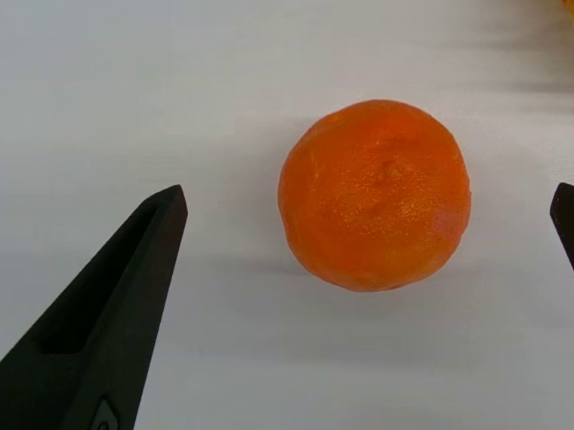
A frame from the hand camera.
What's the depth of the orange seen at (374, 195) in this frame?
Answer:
16.2cm
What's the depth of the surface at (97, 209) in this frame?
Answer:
25.8cm
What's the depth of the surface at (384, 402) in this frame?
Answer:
24.1cm
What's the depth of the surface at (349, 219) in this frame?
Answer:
16.4cm
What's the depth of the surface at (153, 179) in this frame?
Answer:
25.2cm
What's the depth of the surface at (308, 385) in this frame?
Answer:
24.7cm
